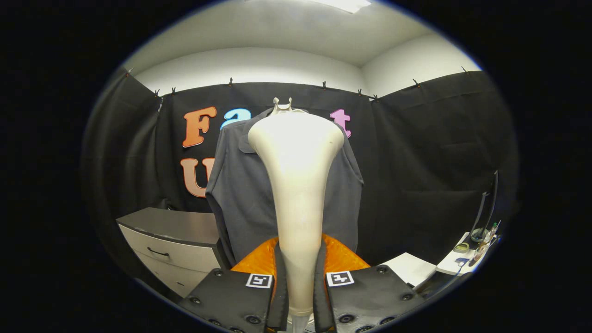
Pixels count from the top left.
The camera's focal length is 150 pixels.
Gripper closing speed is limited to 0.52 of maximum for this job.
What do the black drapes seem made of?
Fabric
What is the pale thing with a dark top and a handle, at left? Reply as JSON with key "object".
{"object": "drawer cabinet"}
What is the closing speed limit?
0.52 of maximum
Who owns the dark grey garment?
Can't tell from the photo.
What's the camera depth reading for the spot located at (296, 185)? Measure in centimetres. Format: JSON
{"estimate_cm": 11.3}
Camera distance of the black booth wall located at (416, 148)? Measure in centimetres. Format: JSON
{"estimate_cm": 92.0}
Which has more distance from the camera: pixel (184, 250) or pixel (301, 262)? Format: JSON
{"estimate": "pixel (184, 250)"}
